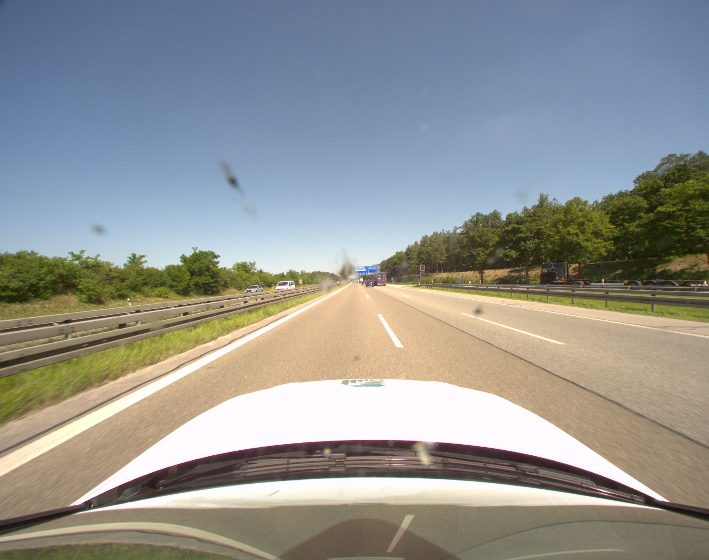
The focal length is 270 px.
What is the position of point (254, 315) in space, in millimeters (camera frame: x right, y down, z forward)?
(-4193, 1453, 10597)

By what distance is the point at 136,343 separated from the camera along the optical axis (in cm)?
553

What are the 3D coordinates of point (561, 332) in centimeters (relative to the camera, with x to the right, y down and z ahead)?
(558, 146, 733)

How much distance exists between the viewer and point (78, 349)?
4282 millimetres

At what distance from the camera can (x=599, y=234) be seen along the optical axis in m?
38.3

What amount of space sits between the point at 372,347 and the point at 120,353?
4.69 metres

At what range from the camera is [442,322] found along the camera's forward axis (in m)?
9.14

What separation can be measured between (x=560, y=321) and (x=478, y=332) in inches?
148

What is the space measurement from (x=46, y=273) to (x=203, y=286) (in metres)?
25.3

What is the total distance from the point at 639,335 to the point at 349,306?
11786 millimetres

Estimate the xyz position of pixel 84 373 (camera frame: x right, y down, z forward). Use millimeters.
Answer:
(-4135, 1413, 3995)

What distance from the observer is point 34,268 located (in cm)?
2722

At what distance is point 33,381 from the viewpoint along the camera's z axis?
3.60 meters

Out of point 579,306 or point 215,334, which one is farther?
point 579,306

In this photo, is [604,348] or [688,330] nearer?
[604,348]

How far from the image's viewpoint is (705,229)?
2728 centimetres

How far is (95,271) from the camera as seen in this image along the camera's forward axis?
34.1m

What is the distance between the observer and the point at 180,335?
21.7 feet

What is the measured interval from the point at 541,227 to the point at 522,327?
46900 millimetres

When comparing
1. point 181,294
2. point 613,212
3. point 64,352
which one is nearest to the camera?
point 64,352

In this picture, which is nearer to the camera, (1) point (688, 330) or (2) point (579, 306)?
(1) point (688, 330)

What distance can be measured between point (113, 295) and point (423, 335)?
42925 millimetres

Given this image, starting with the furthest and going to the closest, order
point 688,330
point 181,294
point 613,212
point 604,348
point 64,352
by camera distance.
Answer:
point 181,294 > point 613,212 > point 688,330 > point 604,348 > point 64,352
